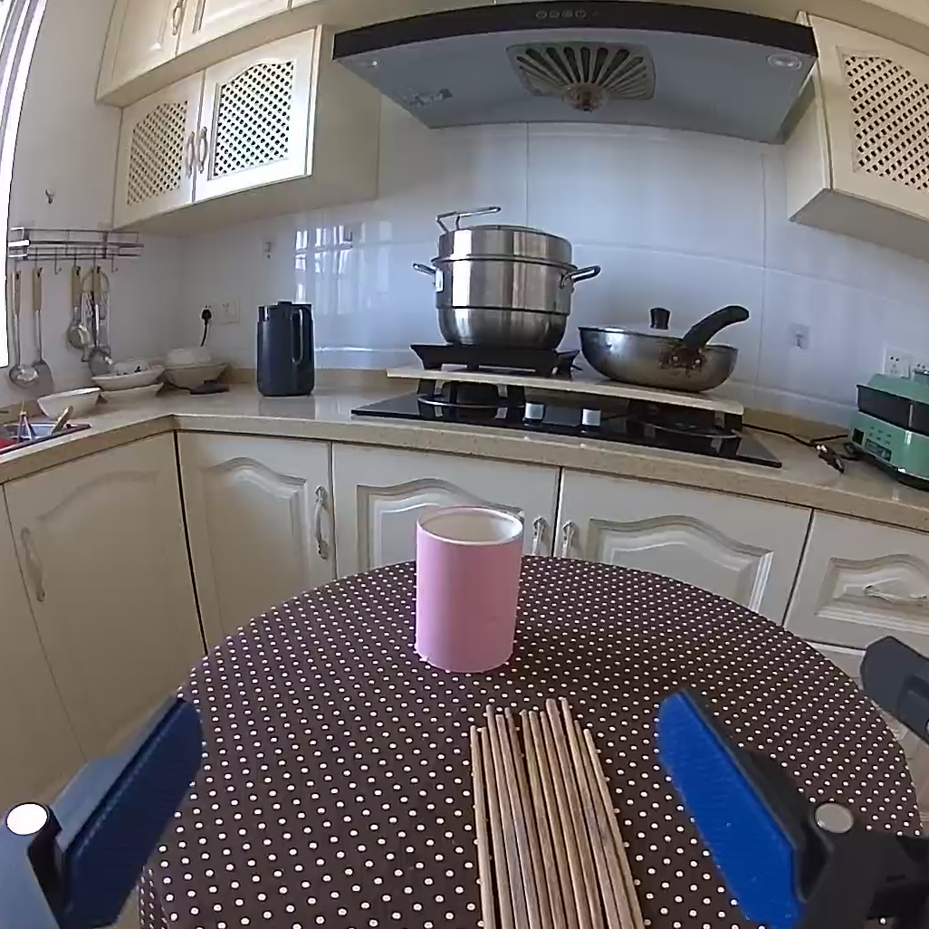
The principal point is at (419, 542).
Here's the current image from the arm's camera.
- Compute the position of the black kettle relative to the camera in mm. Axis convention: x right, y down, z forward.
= -342, -514, 1230
